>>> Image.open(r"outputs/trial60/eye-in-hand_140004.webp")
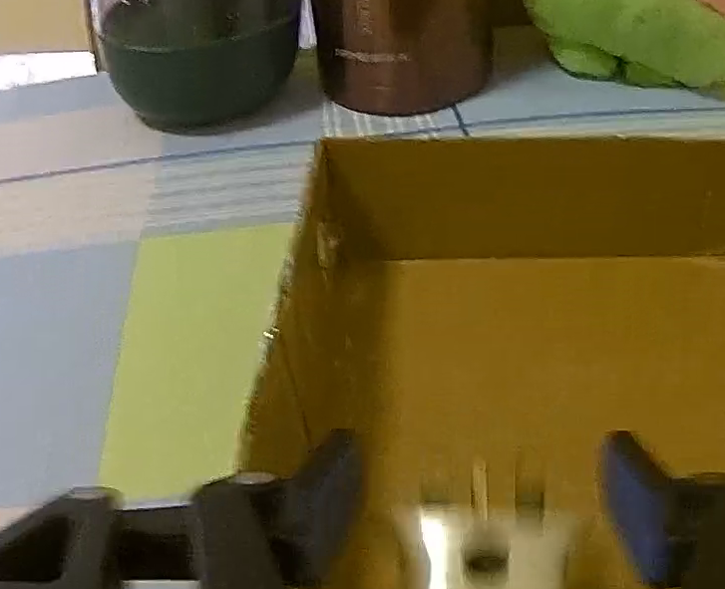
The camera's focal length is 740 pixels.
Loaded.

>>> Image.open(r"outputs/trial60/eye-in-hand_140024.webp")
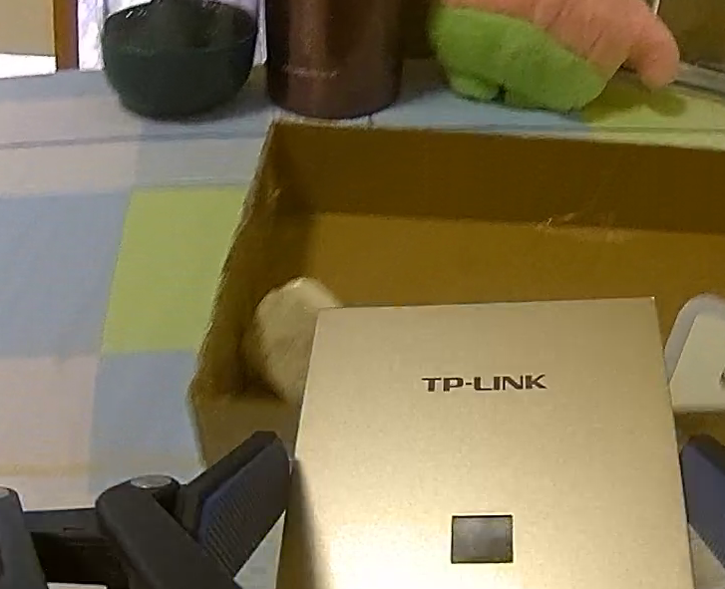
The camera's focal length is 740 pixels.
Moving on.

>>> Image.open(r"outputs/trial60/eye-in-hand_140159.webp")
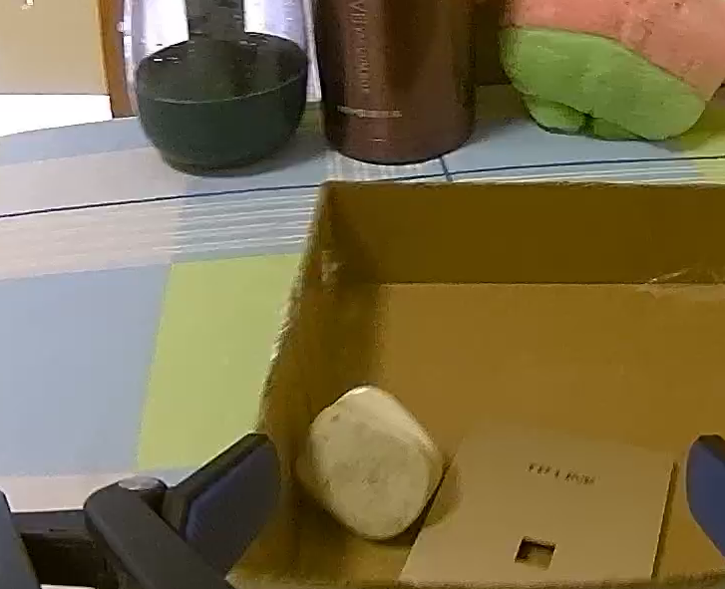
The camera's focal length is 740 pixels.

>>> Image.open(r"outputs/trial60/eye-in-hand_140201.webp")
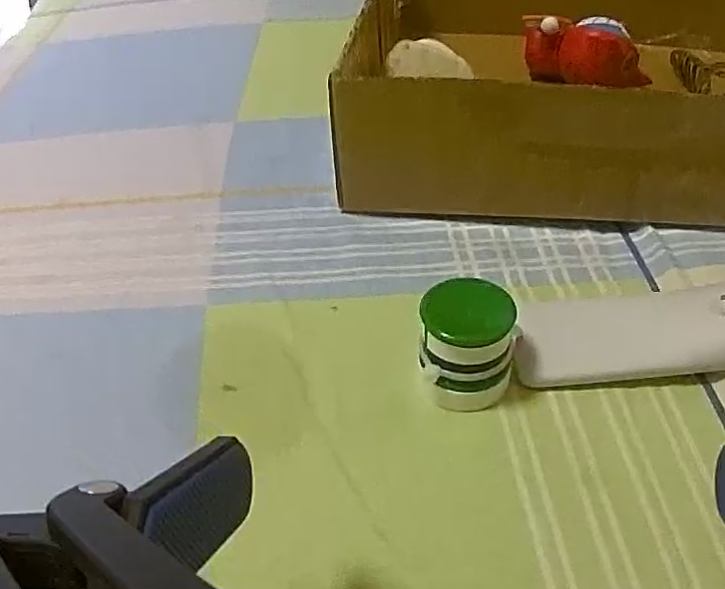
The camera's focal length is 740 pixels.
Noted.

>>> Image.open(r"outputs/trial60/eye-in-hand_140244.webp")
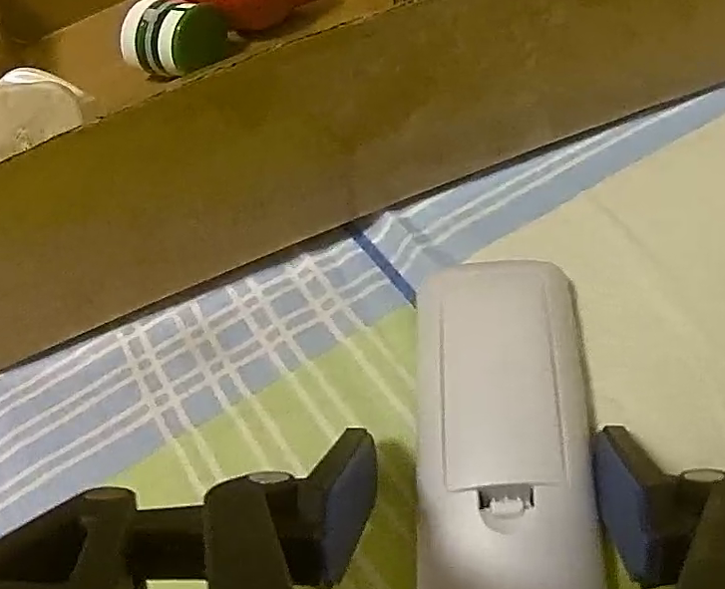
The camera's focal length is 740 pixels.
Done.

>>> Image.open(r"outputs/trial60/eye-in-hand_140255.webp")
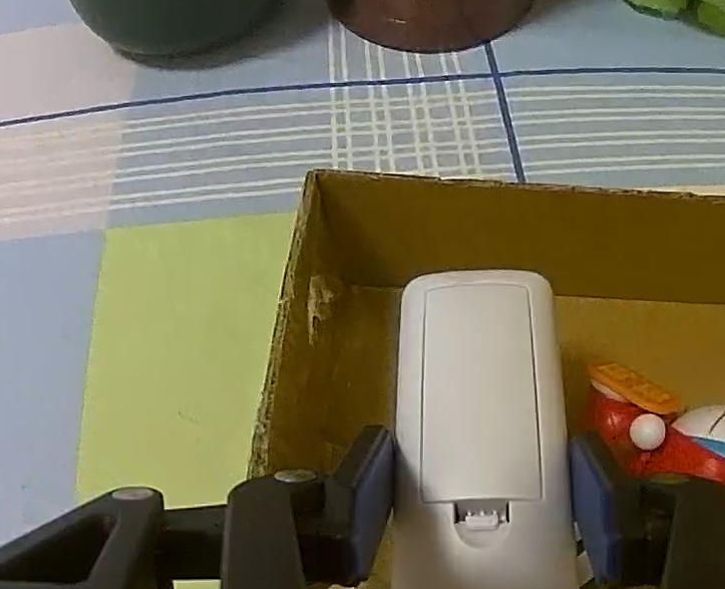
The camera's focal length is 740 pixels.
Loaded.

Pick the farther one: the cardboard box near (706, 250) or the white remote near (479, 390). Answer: cardboard box
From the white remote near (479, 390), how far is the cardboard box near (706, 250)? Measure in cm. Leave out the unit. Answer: 12.1
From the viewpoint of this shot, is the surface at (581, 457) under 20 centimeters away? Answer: Yes
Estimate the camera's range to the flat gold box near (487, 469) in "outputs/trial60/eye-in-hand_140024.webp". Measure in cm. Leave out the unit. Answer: 14.8
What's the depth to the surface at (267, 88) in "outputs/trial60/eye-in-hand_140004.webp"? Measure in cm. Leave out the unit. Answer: 42.3
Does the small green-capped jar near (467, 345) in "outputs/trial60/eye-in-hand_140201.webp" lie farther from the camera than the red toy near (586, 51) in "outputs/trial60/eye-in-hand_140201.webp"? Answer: No
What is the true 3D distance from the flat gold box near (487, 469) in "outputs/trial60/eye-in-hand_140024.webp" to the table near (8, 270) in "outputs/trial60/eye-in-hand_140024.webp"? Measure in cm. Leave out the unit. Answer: 34.3
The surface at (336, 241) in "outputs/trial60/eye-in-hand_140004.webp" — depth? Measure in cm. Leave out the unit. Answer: 29.9
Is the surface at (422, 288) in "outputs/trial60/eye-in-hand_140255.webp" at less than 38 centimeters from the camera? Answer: Yes
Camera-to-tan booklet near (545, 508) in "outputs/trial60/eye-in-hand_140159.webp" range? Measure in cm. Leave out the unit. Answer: 26.8
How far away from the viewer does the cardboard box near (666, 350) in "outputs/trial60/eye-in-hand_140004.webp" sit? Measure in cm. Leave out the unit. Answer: 27.2
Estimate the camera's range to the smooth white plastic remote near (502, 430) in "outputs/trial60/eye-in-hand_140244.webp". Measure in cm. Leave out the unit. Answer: 14.7
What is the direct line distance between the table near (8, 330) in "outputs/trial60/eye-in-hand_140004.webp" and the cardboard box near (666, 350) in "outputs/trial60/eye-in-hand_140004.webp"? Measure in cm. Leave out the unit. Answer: 28.1
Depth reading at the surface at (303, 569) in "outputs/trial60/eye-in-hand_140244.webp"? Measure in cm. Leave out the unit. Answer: 10.3
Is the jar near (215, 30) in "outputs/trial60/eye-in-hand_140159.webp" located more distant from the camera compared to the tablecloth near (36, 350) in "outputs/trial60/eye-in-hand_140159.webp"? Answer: Yes
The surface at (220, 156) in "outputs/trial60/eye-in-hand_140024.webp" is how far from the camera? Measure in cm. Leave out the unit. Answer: 50.4
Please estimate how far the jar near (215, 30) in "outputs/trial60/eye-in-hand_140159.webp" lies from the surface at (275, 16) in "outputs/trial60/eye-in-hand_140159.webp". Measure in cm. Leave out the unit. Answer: 4.1
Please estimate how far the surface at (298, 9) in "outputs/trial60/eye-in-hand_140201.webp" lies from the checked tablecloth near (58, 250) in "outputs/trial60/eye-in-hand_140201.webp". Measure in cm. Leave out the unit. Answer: 29.0
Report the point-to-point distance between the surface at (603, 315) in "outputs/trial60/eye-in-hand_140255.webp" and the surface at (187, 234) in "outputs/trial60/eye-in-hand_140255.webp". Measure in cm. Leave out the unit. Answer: 16.3
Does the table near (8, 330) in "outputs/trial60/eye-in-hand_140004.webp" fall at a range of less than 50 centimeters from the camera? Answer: Yes
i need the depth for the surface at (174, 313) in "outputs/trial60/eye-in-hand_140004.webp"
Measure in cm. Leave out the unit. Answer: 31.3
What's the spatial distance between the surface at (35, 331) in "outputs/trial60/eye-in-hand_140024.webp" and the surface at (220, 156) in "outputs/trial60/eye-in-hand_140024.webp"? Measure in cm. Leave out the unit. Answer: 19.5
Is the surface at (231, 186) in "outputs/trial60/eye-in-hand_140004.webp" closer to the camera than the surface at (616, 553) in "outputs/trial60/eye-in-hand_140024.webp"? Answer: No
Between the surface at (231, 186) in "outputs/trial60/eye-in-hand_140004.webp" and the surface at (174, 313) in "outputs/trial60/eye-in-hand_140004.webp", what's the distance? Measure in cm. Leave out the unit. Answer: 9.3
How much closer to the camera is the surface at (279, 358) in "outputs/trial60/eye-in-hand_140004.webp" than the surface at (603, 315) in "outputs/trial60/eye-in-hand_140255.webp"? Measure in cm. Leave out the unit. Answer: 4.3
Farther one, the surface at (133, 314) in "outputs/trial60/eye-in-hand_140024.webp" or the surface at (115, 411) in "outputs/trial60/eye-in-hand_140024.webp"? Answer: surface at (133, 314) in "outputs/trial60/eye-in-hand_140024.webp"
